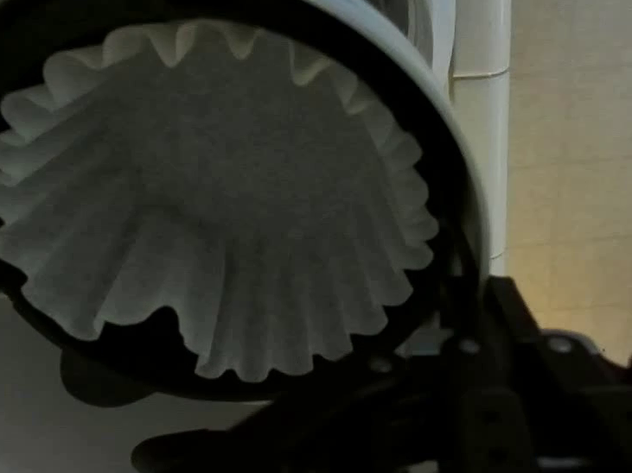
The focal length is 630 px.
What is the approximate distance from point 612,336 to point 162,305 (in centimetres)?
177.9

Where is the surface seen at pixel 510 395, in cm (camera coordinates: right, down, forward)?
(3.2, 2.6, 10.1)

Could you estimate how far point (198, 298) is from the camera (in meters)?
0.221

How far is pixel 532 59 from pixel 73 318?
4.319 ft

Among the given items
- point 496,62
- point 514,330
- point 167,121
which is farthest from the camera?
point 496,62

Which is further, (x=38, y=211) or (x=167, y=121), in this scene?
(x=167, y=121)

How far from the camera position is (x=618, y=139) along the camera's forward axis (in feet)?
4.614

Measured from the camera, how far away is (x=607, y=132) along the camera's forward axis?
4.590 feet

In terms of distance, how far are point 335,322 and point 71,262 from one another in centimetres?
8.5

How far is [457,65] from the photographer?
1.414 feet

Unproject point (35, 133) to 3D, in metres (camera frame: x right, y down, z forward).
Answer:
(-0.072, -0.027, 0.172)

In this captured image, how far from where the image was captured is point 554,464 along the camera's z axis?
9.5 centimetres

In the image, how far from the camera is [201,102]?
211 millimetres

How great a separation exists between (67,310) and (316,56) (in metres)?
0.111

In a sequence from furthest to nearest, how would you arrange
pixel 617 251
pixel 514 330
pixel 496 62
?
1. pixel 617 251
2. pixel 496 62
3. pixel 514 330

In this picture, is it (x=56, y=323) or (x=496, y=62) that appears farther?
(x=496, y=62)

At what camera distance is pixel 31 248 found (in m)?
0.192

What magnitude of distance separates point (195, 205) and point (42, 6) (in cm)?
10.0

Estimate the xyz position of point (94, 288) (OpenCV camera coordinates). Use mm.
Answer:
(-69, 17, 206)

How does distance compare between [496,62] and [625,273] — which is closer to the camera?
[496,62]

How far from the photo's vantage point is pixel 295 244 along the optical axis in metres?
0.240

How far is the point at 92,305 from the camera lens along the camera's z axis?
0.205m

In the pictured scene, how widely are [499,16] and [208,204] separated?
27.3 centimetres
